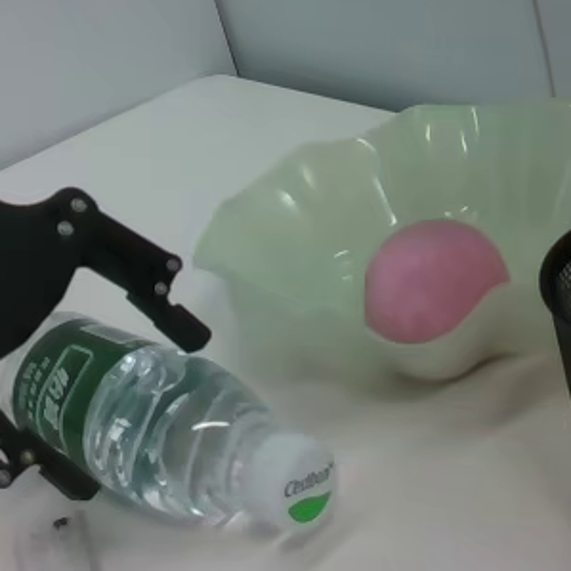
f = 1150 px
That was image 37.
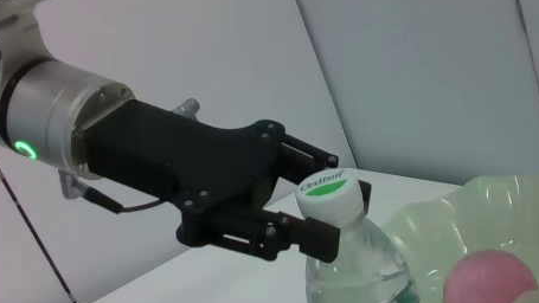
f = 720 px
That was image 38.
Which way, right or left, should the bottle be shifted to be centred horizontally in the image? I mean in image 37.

right

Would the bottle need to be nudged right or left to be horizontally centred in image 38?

left

